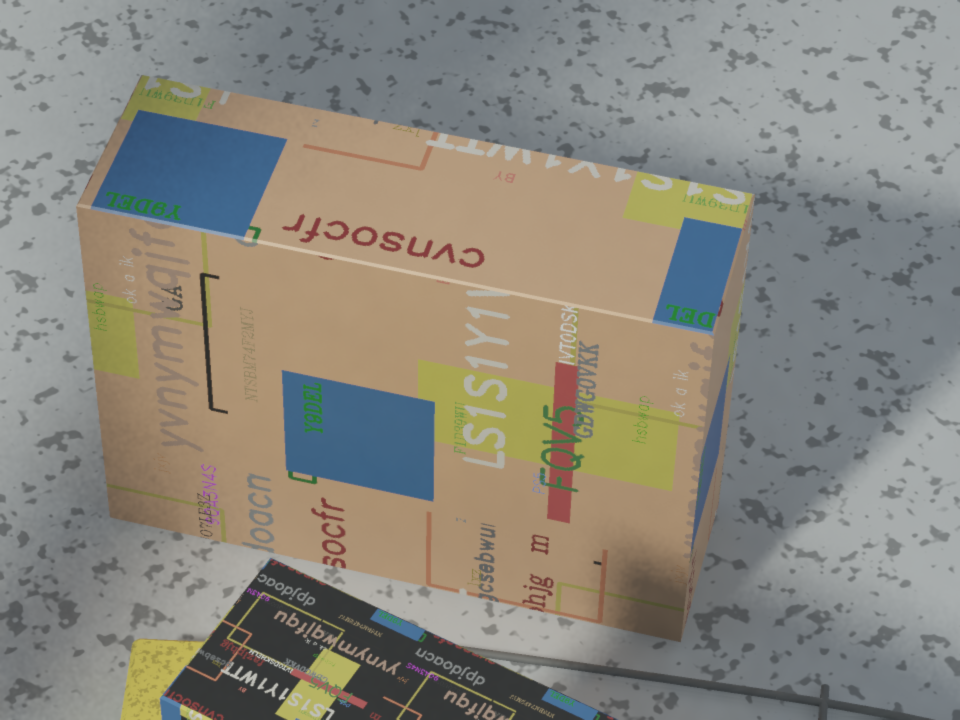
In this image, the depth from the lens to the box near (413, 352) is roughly one thousand fifty-six millimetres.
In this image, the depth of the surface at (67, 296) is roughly one thousand two hundred forty-five millimetres.
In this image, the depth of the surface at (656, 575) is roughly one thousand one hundred nine millimetres.
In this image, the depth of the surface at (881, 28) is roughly one thousand three hundred sixty-two millimetres.
